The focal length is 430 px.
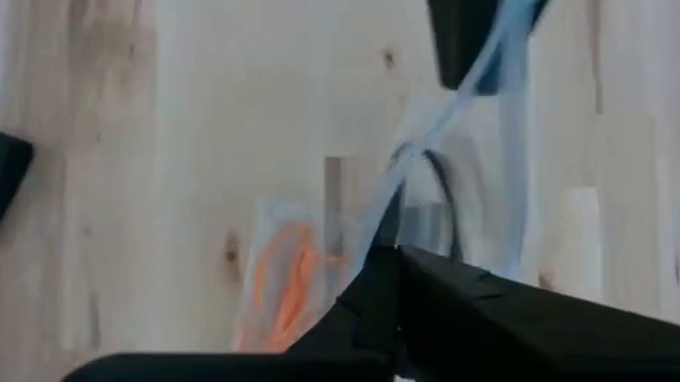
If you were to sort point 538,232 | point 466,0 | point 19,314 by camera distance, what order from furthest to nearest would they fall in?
point 538,232
point 19,314
point 466,0

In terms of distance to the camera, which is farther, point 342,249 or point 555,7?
point 555,7

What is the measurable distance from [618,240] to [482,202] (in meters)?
0.096

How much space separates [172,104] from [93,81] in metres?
0.040

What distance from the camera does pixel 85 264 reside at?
22.1 cm

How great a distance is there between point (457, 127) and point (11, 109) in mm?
237

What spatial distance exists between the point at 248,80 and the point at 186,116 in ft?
0.124

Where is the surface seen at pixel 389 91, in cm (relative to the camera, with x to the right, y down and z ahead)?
(2.9, -5.8, 24.8)

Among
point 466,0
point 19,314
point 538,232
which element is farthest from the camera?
point 538,232

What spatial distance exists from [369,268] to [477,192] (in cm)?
18.2

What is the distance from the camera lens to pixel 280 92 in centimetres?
23.9

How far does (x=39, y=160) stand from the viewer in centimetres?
22.0

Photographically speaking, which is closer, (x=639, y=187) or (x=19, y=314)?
(x=19, y=314)

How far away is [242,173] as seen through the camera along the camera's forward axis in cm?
23.4

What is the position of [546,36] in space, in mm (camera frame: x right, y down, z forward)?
(130, -97, 264)

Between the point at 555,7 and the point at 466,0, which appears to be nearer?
the point at 466,0

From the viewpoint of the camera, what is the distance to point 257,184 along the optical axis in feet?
0.772

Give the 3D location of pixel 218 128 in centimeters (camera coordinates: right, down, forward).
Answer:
(-6.5, -3.4, 23.3)

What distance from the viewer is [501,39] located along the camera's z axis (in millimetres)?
79

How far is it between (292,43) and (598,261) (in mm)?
228

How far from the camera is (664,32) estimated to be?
0.277 meters

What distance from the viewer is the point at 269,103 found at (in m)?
0.238

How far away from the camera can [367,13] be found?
0.248m
